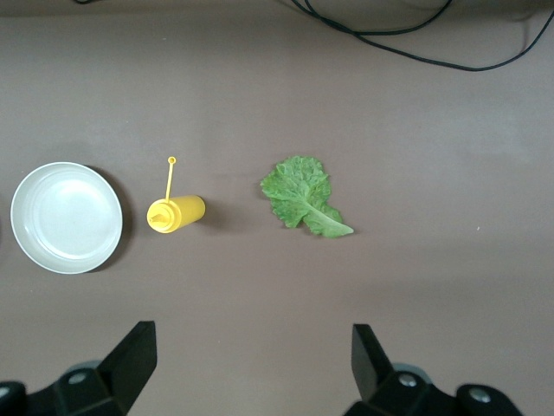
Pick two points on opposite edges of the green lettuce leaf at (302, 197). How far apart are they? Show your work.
True size ≈ 14.2 cm
Opposite edges: (284, 160), (320, 234)
Size in pixels = √((320 - 284)² + (234 - 160)²) = 82 px
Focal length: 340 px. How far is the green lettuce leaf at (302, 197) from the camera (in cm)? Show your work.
Distance from the camera = focal length · true size / size in pixels = 340 · 14.2 / 82 = 58.9 cm
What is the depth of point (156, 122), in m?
0.588
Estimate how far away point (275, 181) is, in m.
0.577
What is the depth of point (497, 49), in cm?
56.4
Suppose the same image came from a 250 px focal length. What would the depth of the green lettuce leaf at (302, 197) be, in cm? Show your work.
Distance from the camera = focal length · true size / size in pixels = 250 · 14.2 / 82 = 43.3 cm
